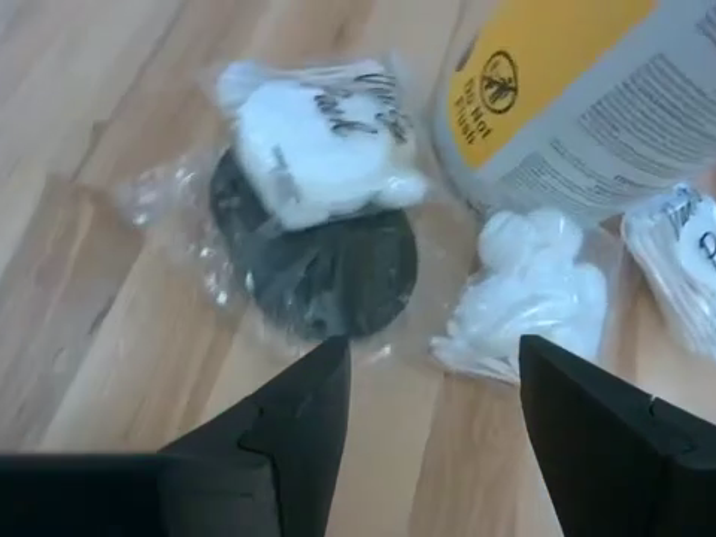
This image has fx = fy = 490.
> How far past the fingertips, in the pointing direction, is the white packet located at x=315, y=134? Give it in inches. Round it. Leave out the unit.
4
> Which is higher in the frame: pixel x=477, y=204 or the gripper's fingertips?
Pixel x=477, y=204
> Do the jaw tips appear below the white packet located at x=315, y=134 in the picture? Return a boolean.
True
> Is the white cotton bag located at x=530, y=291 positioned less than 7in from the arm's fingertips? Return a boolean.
True
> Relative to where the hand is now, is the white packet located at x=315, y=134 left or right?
left
